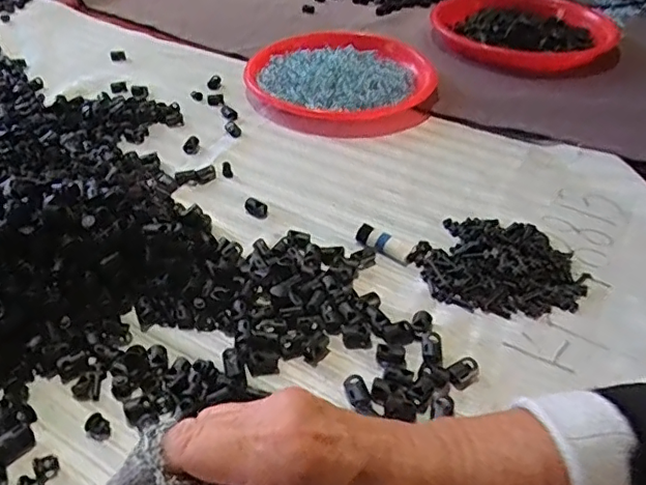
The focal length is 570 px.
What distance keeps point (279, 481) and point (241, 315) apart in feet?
0.710

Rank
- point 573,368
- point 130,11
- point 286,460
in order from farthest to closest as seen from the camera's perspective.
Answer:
point 130,11 > point 573,368 > point 286,460

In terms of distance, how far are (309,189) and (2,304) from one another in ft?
0.931

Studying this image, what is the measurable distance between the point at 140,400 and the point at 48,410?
0.196 ft

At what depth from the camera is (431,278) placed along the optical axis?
45.9 centimetres

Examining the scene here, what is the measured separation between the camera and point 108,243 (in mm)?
421

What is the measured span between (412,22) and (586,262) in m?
0.476

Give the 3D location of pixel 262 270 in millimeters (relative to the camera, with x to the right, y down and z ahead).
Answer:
(-47, 22, 442)

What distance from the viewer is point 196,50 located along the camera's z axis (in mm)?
771

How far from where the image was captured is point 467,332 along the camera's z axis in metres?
0.421

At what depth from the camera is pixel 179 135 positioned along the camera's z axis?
0.612 m

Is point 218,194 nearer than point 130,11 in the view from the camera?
Yes

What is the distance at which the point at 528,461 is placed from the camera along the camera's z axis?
0.769ft

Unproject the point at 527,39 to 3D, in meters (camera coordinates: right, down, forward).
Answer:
(0.255, -0.253, 0.737)

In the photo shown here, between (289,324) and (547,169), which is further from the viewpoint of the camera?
(547,169)

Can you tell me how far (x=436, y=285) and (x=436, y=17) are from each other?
49.2cm

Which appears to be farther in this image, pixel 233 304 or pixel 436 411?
pixel 233 304

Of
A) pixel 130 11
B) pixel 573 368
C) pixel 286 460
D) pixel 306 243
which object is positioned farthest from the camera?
pixel 130 11

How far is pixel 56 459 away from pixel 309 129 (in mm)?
424

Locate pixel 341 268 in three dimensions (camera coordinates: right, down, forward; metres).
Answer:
(0.014, 0.021, 0.456)

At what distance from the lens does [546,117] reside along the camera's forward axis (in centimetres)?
60.8

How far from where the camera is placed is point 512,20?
735 mm

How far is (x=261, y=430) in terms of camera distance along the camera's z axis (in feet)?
0.707
